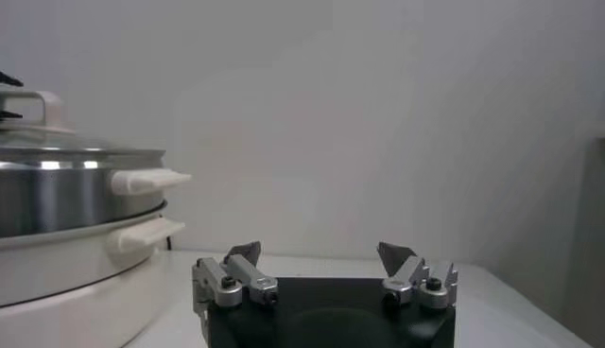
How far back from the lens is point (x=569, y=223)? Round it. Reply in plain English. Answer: I'd say 63 centimeters.
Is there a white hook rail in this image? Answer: no
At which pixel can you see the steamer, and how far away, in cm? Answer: (x=66, y=199), 28 centimeters
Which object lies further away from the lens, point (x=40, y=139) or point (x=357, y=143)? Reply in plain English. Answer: Point (x=357, y=143) is the farther one.
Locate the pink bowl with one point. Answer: I can't see the pink bowl here.
